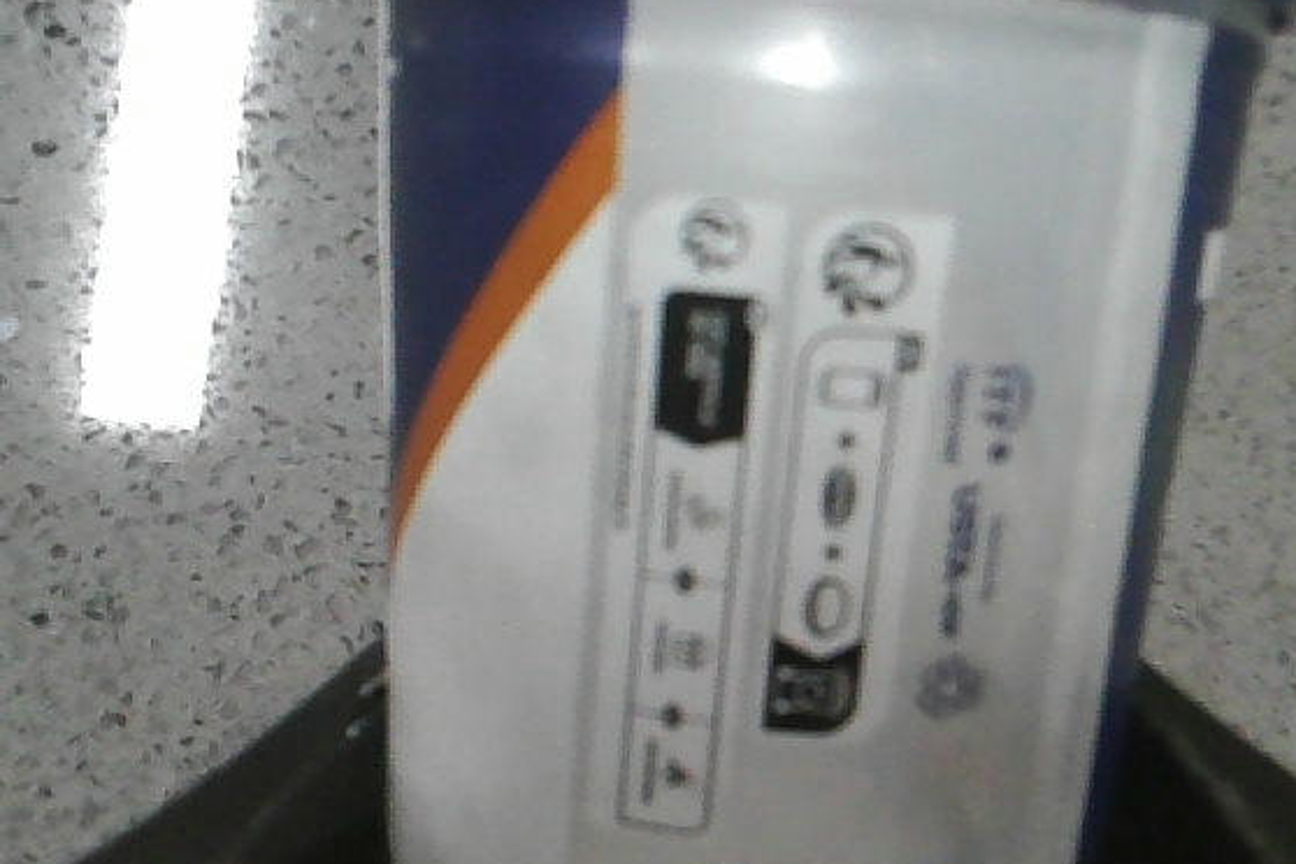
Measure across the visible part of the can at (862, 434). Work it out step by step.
True span ~ 5.6 cm
Endpoints: (393, 434), (1174, 434)
Span in pixels = 1174 - 393 = 781 px
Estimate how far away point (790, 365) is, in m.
0.07
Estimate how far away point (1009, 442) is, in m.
0.07
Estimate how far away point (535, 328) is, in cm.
7.4
